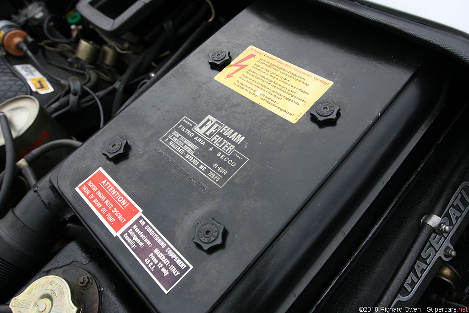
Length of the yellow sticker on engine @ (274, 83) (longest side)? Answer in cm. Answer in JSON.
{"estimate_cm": 12.7}

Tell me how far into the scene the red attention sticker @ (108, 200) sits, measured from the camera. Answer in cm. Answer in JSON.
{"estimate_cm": 49.2}

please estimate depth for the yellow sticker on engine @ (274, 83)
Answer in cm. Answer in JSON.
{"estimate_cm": 52.6}

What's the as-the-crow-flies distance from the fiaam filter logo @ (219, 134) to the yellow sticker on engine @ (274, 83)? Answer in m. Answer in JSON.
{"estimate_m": 0.100}

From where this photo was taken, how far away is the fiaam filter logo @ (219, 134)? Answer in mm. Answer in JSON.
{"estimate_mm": 502}

